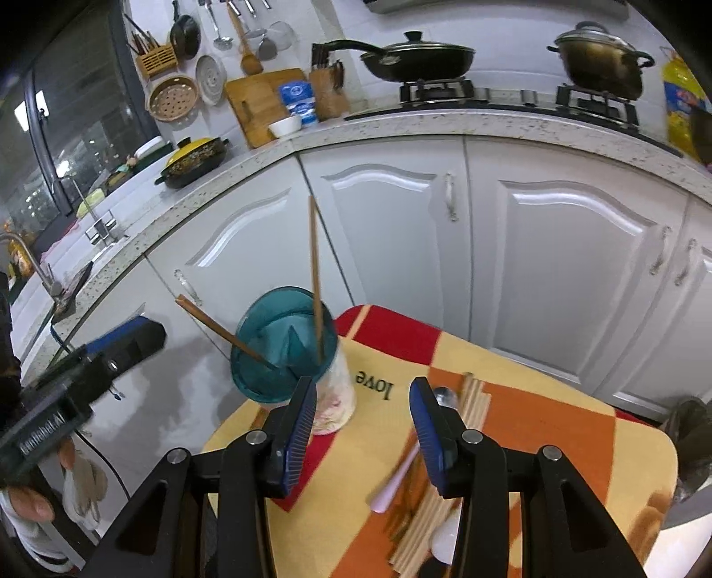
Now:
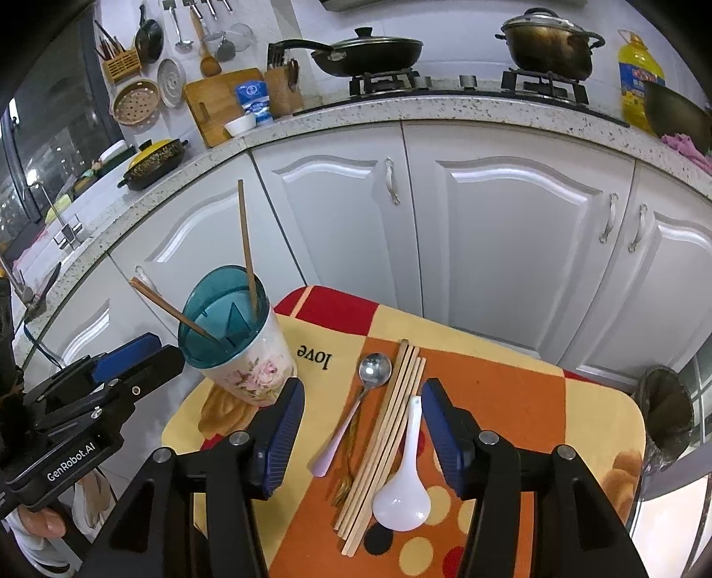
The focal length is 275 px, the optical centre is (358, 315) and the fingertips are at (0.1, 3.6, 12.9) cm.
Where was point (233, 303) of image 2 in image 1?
[291, 327]
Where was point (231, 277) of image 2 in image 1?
[290, 300]
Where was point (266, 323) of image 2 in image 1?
[334, 355]
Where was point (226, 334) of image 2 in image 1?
[285, 361]
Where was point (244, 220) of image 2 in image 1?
[314, 242]
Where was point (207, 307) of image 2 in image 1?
[261, 330]
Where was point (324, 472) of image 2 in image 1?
[384, 508]
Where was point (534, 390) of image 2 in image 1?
[588, 429]
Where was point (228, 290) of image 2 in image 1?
[285, 312]
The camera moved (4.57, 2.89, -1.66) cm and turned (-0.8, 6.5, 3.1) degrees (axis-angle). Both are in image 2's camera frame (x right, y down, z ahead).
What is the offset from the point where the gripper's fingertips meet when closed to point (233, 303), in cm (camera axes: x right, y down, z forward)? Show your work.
Same point in image 1: (291, 327)
Lens distortion: too large to triangulate
Depth by eye ~ 32.1 cm
Right of the camera ~ -15.8 cm
Down from the camera ~ -1.5 cm
From the fingertips = (right, down, depth) - fingertips = (-15.8, -1.5, 32.1) - (0.1, 3.6, 12.9) = (-15.9, -5.1, 19.2) cm
Is that point where the fingertips would close? no
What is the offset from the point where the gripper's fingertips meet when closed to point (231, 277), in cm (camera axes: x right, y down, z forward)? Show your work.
Same point in image 1: (290, 300)
Lens distortion: too large to triangulate
Depth by eye ~ 30.4 cm
Right of the camera ~ -15.3 cm
Down from the camera ~ -4.6 cm
From the fingertips = (right, down, depth) - fingertips = (-15.3, -4.6, 30.4) - (0.1, 3.6, 12.9) = (-15.4, -8.2, 17.5) cm
Is that point where the fingertips would close? no
